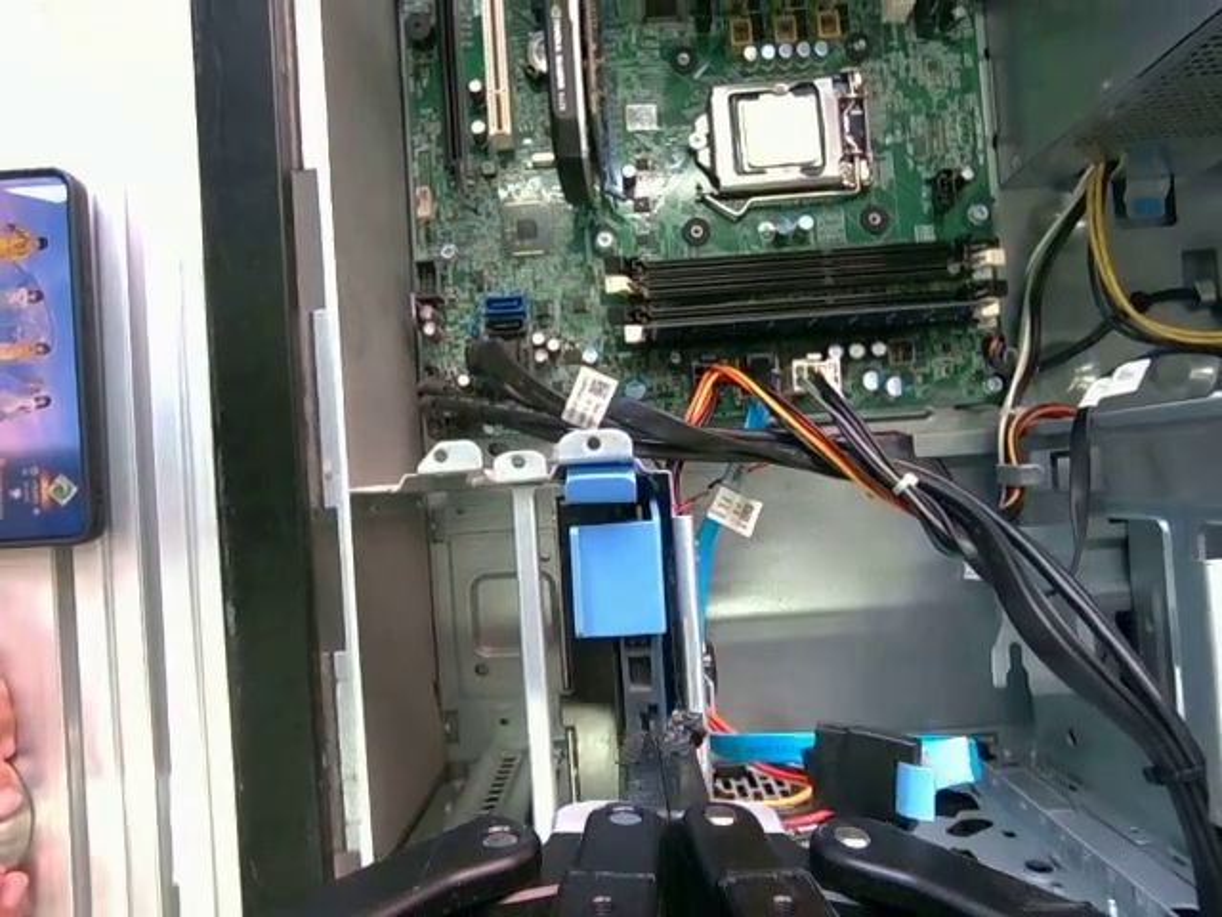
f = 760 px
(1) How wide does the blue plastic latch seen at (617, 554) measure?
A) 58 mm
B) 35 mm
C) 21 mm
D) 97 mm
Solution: C
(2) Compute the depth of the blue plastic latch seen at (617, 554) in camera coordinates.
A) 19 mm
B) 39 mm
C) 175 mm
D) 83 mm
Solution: C
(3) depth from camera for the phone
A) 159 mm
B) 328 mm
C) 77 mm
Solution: B
